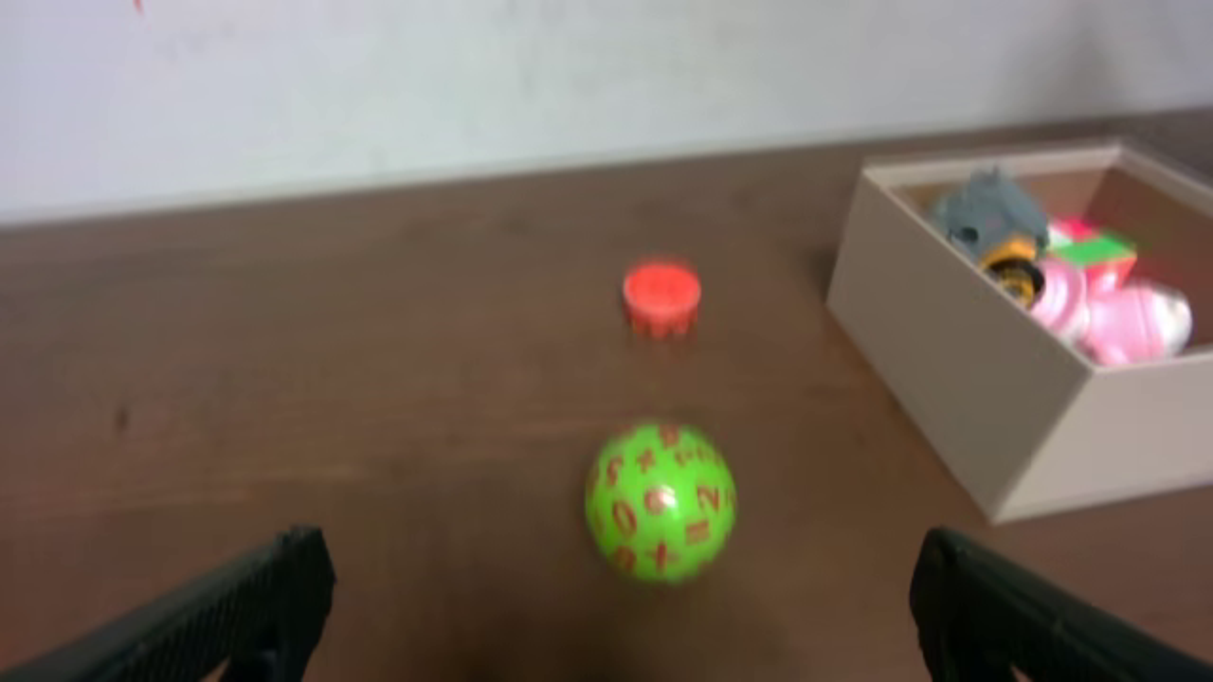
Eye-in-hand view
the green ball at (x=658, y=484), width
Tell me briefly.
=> 6.1 cm
